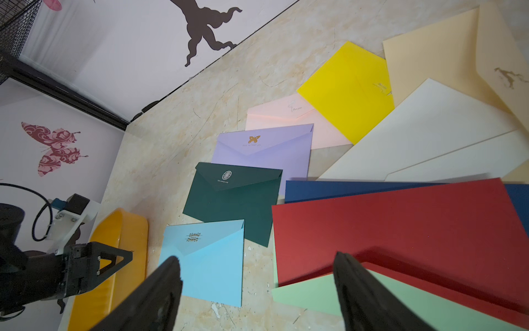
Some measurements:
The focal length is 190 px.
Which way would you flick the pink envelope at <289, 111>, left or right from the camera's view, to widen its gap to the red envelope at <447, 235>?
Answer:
Left
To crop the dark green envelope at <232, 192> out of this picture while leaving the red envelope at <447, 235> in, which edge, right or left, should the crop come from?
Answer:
Left
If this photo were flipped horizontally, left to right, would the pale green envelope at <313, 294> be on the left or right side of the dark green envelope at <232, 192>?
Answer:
Left
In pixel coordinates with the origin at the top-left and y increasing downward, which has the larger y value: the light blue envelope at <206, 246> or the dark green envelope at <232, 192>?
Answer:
The light blue envelope
